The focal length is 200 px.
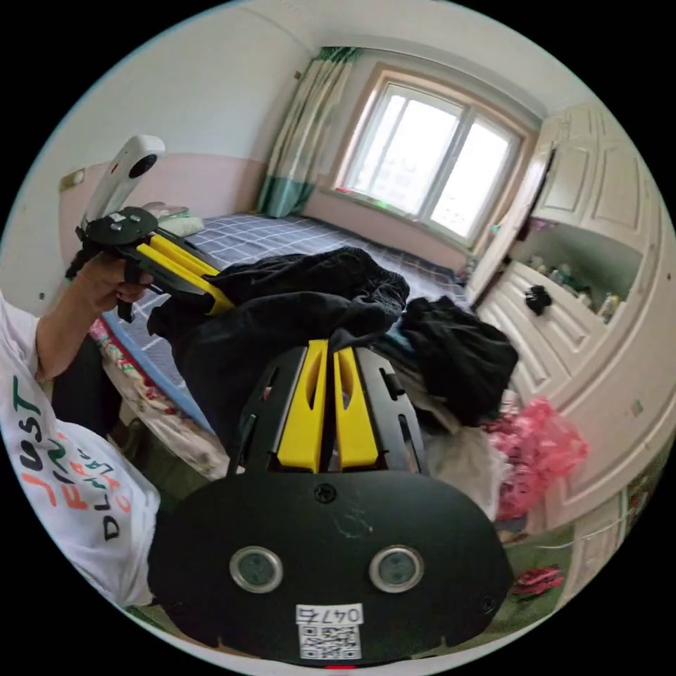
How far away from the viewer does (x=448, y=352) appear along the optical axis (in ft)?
1.155

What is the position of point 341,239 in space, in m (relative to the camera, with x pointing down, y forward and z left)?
(-0.933, 1.642, -0.009)

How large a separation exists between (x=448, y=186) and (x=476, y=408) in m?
2.102

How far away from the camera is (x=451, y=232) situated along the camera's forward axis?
1625 millimetres

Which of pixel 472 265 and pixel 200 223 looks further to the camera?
pixel 472 265

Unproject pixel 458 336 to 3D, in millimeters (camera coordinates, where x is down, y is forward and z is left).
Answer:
(-13, 378, -251)

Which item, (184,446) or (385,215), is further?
(385,215)

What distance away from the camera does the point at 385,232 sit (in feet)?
5.647

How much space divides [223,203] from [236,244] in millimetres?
884

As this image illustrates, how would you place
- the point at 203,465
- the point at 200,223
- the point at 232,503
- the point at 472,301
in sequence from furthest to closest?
the point at 472,301
the point at 200,223
the point at 203,465
the point at 232,503

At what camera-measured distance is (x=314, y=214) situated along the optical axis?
5.917ft

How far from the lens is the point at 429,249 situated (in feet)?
5.528

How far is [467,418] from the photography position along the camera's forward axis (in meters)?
0.361

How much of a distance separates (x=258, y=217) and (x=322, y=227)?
2.054 feet

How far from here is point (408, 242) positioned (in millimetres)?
1707

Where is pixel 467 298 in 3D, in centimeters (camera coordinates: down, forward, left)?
(-36.5, 140.2, -103.9)

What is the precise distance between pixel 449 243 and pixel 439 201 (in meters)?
0.458

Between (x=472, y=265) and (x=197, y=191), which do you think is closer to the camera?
(x=197, y=191)

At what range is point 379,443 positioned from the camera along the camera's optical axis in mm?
64

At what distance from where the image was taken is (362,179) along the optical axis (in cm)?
168.7

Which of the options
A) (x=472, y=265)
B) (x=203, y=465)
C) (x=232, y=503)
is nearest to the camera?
(x=232, y=503)

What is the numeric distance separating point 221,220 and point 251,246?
68.3 cm

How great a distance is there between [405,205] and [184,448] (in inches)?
93.80
